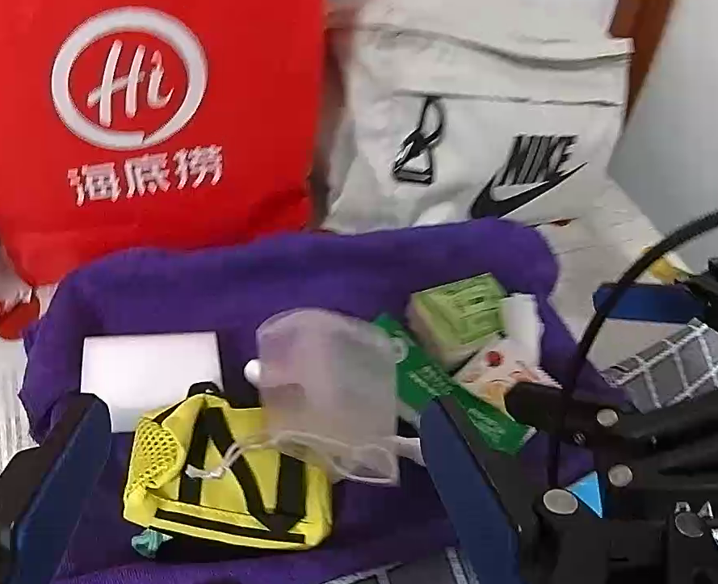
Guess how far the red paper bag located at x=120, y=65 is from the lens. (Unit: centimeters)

~21.5 cm

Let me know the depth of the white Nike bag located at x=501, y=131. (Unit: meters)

~0.354 m

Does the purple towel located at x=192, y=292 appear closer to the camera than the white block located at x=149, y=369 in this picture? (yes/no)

no

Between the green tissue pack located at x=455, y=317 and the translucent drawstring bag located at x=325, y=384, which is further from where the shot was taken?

the green tissue pack

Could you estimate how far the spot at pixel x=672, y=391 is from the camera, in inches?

~13.7 in

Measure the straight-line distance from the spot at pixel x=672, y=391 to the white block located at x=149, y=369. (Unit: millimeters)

~393 mm

